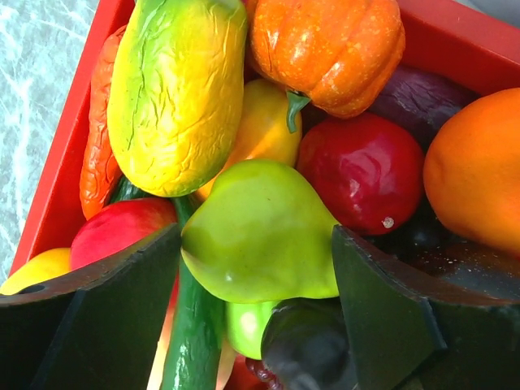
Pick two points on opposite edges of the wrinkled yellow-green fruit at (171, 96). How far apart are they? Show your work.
True span ~ 6.0 cm
Edges: (110, 93), (242, 101)
Span in the image = sqrt((242 - 110)**2 + (101 - 93)**2) = 132 px
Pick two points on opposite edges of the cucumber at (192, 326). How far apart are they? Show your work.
True span ~ 2.9 cm
Edges: (173, 324), (224, 332)
Span in the image = sqrt((224 - 173)**2 + (332 - 324)**2) = 52 px
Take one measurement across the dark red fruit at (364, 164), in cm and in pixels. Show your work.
True span ~ 7.0 cm
Edges: (328, 118), (407, 219)
Span in the image = sqrt((407 - 328)**2 + (219 - 118)**2) = 128 px
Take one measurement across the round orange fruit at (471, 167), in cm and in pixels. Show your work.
True span ~ 6.0 cm
Edges: (471, 103), (471, 239)
Span in the image = 239 - 103 = 136 px
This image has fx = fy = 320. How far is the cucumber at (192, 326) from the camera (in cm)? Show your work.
Depth = focal length * true span / span in the image = 320 * 2.9 / 52 = 17.8 cm
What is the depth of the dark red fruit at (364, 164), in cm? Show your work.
Depth = focal length * true span / span in the image = 320 * 7.0 / 128 = 17.5 cm
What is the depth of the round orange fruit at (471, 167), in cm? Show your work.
Depth = focal length * true span / span in the image = 320 * 6.0 / 136 = 14.1 cm
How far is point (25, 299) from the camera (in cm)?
6.4
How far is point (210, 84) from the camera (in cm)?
13.4
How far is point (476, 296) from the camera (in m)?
0.070
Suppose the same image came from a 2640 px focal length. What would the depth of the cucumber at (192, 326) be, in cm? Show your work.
Depth = focal length * true span / span in the image = 2640 * 2.9 / 52 = 147.2 cm
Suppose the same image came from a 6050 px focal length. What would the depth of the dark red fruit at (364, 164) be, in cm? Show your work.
Depth = focal length * true span / span in the image = 6050 * 7.0 / 128 = 330.9 cm
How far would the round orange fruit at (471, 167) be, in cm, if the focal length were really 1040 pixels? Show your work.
Depth = focal length * true span / span in the image = 1040 * 6.0 / 136 = 45.9 cm
